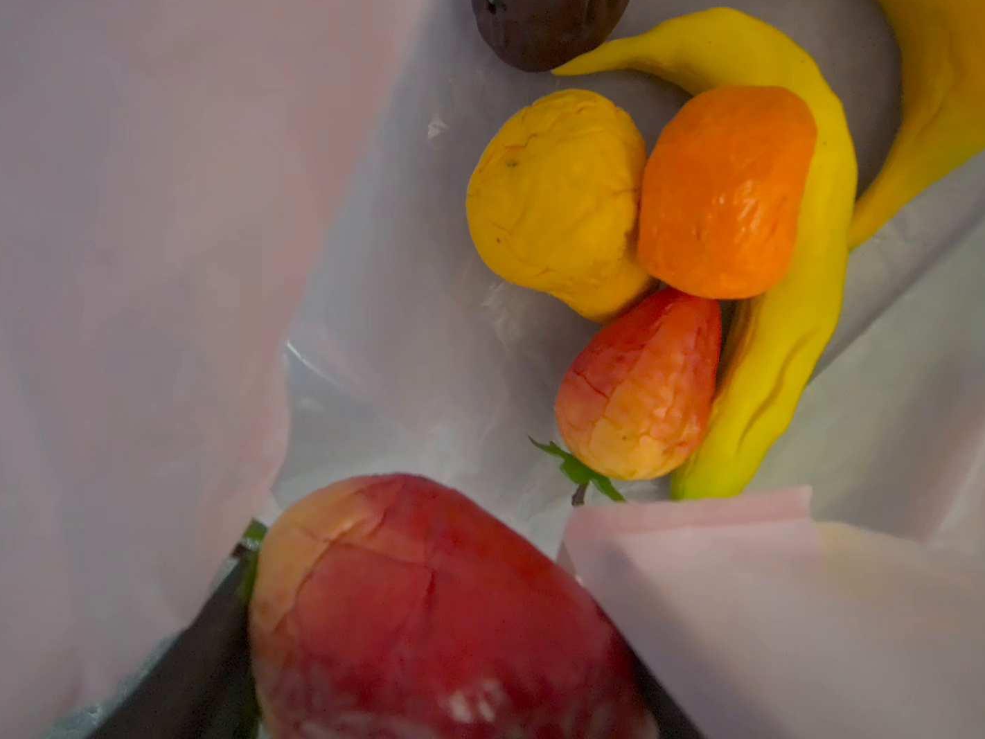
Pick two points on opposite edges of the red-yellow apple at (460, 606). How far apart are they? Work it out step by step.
Real size ≈ 5.5 cm
Opposite edges: (249, 606), (597, 606)
Apparent size = 597 - 249 = 348 px
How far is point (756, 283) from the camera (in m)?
0.135
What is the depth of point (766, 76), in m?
0.148
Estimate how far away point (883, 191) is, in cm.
15.9
